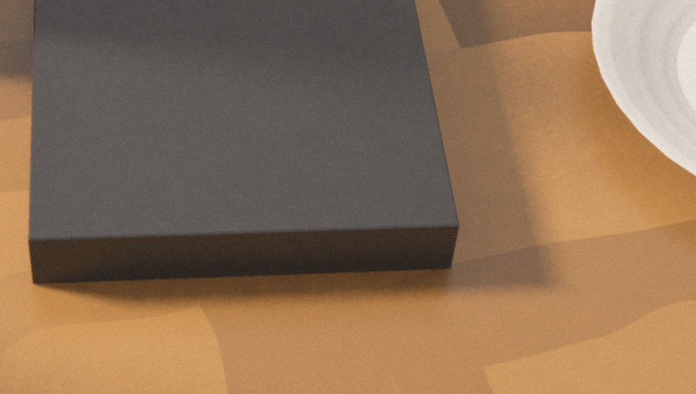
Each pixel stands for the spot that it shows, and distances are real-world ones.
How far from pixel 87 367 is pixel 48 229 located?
64mm

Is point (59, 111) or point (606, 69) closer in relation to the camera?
point (59, 111)

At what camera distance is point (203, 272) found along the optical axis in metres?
0.755

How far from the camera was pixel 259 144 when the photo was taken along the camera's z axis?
77.2 centimetres

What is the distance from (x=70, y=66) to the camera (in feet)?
2.612

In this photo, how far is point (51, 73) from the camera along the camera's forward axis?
2.599 feet

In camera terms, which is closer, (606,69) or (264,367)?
(264,367)

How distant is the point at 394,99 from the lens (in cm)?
79.9

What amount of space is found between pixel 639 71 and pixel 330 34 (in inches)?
6.53

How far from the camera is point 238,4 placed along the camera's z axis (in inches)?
32.88

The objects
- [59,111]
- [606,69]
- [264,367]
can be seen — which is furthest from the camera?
[606,69]

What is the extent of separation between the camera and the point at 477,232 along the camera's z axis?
0.790 meters

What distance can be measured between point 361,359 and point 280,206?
8.0cm

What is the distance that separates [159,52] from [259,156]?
84 millimetres

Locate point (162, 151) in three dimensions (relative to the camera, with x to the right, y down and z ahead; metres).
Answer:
(-0.087, -0.021, 0.764)

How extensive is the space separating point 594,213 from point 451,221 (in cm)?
9.2

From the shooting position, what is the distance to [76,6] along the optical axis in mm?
824

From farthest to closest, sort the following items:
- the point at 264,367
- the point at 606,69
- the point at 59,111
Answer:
the point at 606,69 > the point at 59,111 > the point at 264,367

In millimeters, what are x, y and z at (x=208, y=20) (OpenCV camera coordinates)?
(-71, -90, 826)

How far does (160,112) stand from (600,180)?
22.3cm

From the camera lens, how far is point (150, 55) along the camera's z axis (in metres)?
0.806

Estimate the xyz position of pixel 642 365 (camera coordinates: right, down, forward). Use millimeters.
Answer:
(135, 77, 745)

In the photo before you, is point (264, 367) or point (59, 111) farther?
point (59, 111)
